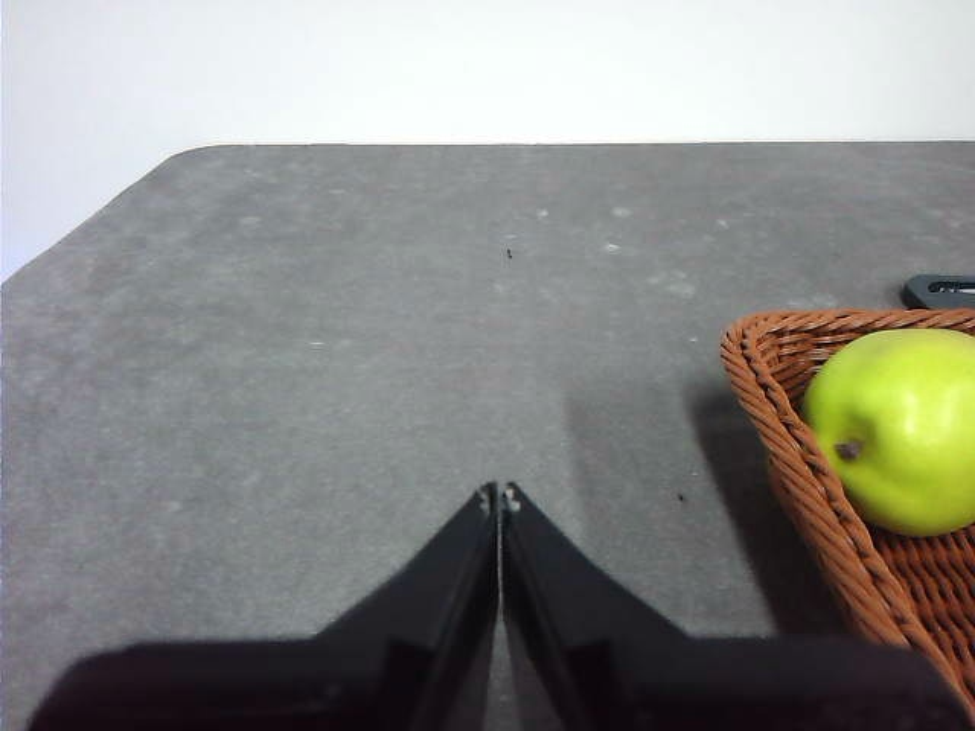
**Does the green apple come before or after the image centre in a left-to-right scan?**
after

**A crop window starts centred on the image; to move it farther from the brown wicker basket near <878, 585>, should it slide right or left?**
left

